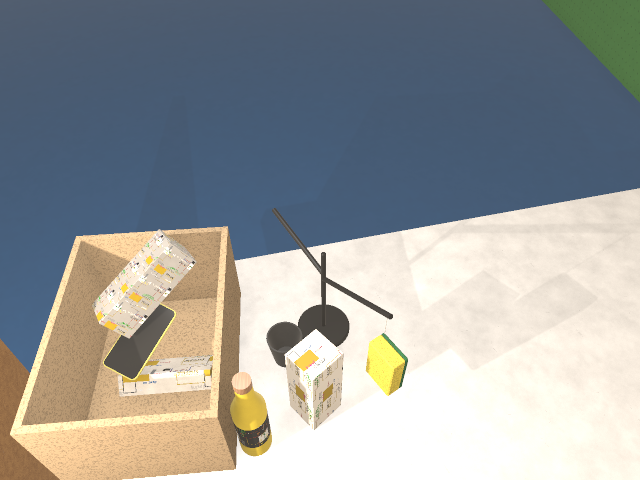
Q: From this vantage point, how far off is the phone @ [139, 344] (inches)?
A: 37.8in
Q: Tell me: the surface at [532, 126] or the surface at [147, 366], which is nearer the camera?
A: the surface at [147, 366]
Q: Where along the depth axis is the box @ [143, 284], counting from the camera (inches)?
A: 36.3in
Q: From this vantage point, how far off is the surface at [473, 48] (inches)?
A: 142.2in
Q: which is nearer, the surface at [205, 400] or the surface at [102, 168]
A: the surface at [205, 400]
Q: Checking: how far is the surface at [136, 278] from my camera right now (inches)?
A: 36.1in
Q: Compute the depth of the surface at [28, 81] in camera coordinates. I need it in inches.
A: 131.5in
